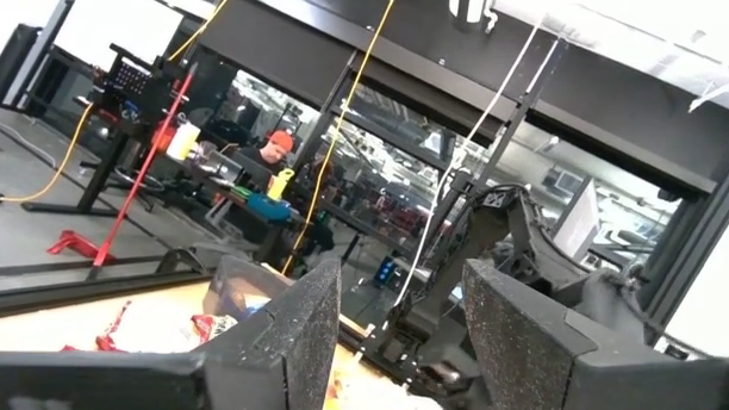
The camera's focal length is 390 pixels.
Input: Please tell me the depth of point [471, 219] as seen from the camera.
Output: 2.3 ft
Input: Please tell me the depth of point [230, 269] as seen from the camera.
Output: 2.2 ft
Input: Please tell me the depth of point [226, 193] as seen from the camera.
Output: 6.9 ft
